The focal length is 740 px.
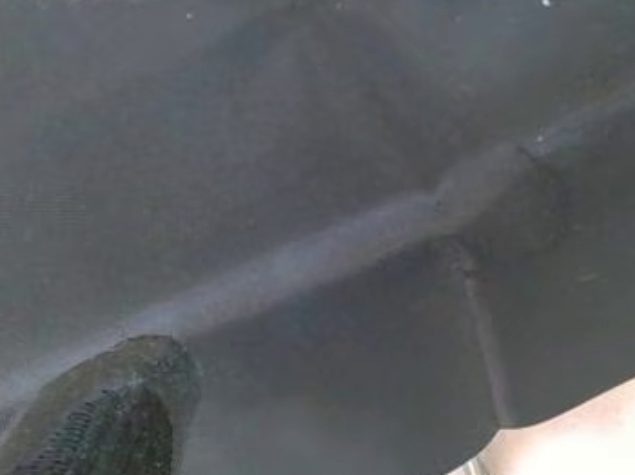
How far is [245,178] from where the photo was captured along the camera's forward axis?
8.08 inches

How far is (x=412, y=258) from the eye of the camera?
0.195 metres

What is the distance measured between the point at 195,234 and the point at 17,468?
0.437 feet

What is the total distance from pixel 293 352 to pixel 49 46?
13.9cm

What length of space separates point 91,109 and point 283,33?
0.064m

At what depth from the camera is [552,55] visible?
0.632 ft

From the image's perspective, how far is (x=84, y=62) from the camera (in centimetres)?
25.0

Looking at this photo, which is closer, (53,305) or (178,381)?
(178,381)

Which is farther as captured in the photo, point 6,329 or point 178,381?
point 6,329

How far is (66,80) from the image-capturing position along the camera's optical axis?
0.247 metres

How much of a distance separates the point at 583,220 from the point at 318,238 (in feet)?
0.248

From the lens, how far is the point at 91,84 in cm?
24.3

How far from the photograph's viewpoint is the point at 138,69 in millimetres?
241

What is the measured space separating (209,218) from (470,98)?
0.253 ft

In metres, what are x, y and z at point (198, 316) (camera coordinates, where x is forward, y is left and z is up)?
(0.192, 0.030, -0.020)

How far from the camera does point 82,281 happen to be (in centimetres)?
20.0

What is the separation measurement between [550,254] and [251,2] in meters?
0.127

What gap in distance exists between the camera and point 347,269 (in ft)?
0.629

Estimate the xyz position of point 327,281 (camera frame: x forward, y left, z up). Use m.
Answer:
(0.193, -0.003, -0.012)

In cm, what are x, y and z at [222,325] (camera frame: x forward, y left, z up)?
(19.5, 2.4, -2.3)
